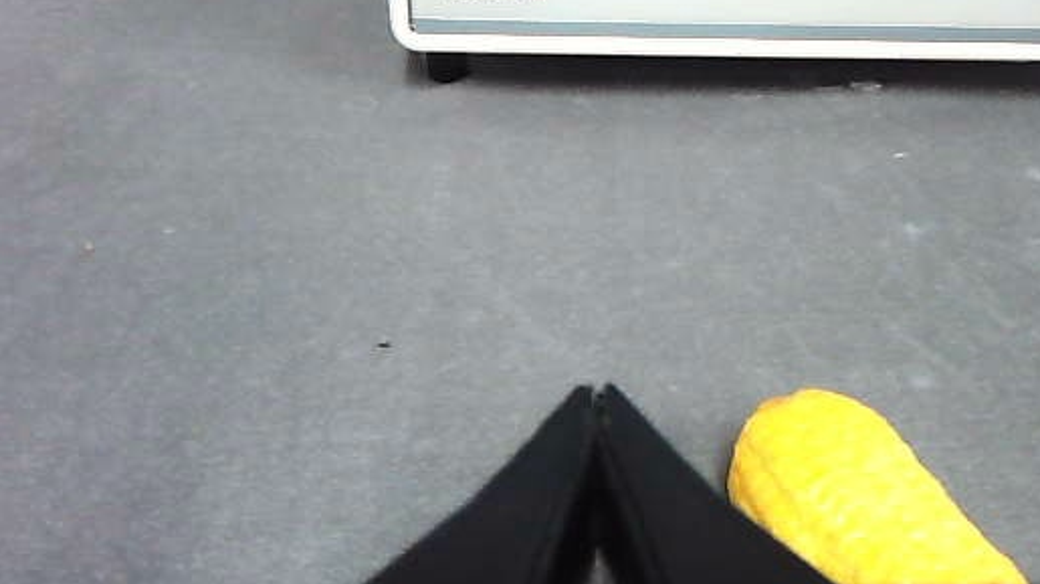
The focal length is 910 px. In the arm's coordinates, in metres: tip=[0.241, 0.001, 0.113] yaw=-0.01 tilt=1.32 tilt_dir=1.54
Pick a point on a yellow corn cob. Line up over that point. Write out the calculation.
Yellow corn cob: pixel (851, 492)
Spot straight below the gripper: below the picture
Gap right in the picture ≈ 0.060 m
Gap up in the picture ≈ 0.050 m
Picture right, in the arm's axes = (cos(yaw), sin(yaw)) = (cos(-0.01), sin(-0.01)) = (1.000, -0.010)
Picture up, in the arm's axes = (-sin(yaw), cos(yaw)) = (0.010, 1.000)
Move = gap right × picture right + gap up × picture up = 0.060 × (1.000, -0.010) + 0.050 × (0.010, 1.000) = (0.060, 0.049) m
New position = tip + move = (0.241, 0.001) + (0.060, 0.049) = (0.301, 0.050) m
Distance to move = √(0.060² + 0.049²) = 0.077 m
Lined up before moving (within 0.02 m)? 0.077 ≥ 0.02, so no
